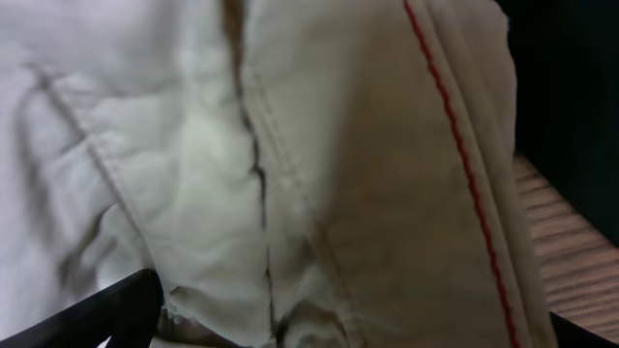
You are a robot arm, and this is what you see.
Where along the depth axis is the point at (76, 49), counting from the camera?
approx. 4.2 in
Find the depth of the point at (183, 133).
approx. 4.2 in
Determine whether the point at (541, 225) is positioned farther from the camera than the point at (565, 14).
yep
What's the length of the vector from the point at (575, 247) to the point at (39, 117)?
approx. 7.6 in
